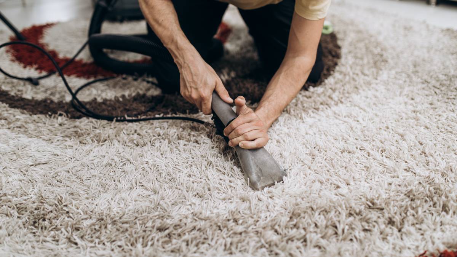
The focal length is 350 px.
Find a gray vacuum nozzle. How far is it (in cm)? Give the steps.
Position in the image: (250, 157)
Edge pixels: (213, 93), (271, 185)
Span in the image = √((271 - 213)² + (185 - 93)²) = 109 px
True span ≈ 23.0 cm
Distance from the camera = focal length × true span / span in the image = 350 × 23.0 / 109 = 73.9 cm
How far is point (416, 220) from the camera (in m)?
0.654
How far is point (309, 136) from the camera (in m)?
0.859
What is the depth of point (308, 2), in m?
0.855
